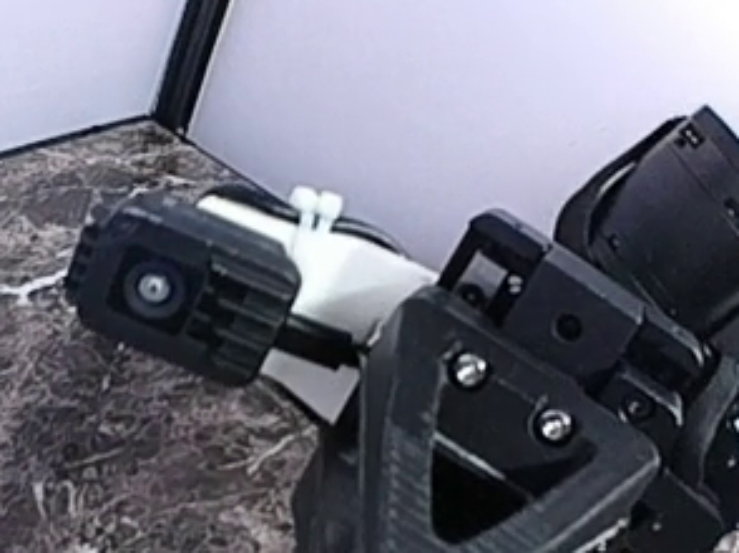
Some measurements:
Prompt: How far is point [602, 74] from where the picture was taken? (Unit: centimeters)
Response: I'd say 67.3 cm.

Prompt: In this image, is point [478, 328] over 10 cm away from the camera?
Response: yes

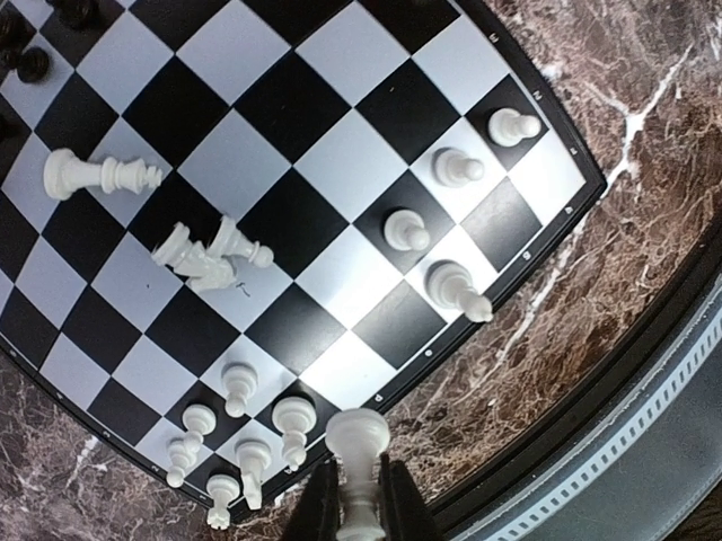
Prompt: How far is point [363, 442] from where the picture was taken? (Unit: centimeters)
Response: I'd say 10.0 cm.

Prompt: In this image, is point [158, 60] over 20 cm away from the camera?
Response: no

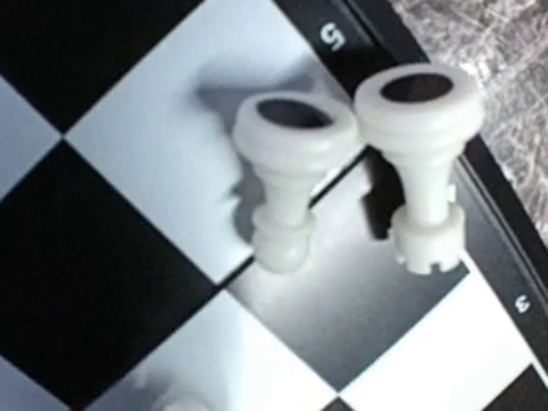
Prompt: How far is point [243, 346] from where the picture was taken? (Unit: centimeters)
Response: I'd say 9.7 cm.

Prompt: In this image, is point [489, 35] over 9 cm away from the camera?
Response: yes

